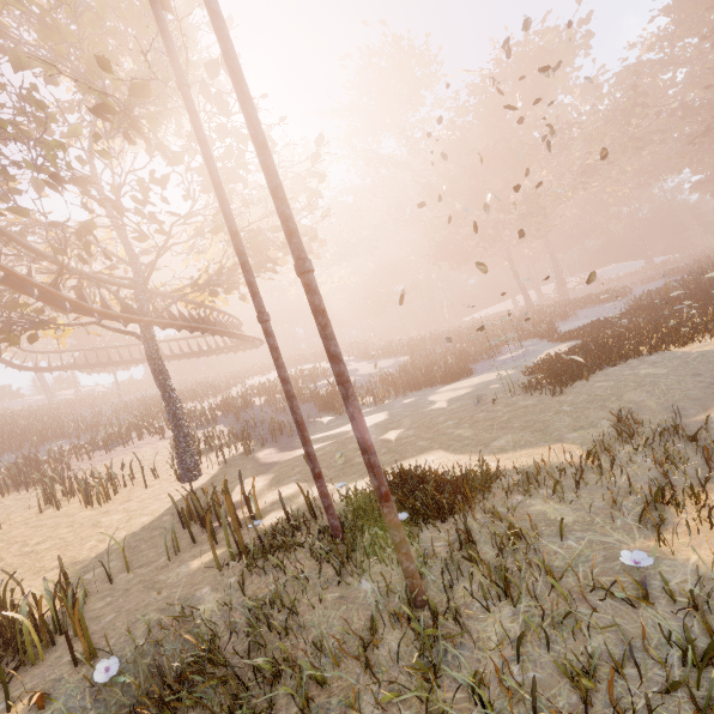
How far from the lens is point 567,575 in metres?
3.91

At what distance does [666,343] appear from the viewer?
11.2 metres

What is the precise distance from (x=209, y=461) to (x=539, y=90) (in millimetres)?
58830

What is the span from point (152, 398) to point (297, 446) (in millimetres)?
26285

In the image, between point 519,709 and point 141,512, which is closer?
point 519,709

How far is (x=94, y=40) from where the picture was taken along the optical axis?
11919 millimetres

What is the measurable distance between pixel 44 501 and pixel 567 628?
18.7 metres

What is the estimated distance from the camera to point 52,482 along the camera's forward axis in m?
15.9

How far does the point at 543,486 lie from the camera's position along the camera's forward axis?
591 cm

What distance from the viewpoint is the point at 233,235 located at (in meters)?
5.99

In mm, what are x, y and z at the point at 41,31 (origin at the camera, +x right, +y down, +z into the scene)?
(-9564, -9832, 11344)

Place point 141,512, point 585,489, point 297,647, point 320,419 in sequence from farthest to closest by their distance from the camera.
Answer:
point 320,419 > point 141,512 > point 585,489 > point 297,647

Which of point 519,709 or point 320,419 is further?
point 320,419

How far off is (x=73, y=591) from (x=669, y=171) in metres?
79.5

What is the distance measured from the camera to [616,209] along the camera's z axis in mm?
72583

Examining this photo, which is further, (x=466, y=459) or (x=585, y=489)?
(x=466, y=459)

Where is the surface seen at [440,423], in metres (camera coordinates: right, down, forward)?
(2.53, 2.04, 11.83)

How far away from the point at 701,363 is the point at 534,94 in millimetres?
54120

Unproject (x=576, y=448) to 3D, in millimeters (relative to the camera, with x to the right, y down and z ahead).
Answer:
(4045, 1695, 7180)

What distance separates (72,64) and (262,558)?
16.2 meters

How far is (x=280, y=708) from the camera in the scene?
3.56m

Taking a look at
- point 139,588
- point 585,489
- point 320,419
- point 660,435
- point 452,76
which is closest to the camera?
point 585,489

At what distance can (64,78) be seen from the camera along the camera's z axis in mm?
18685
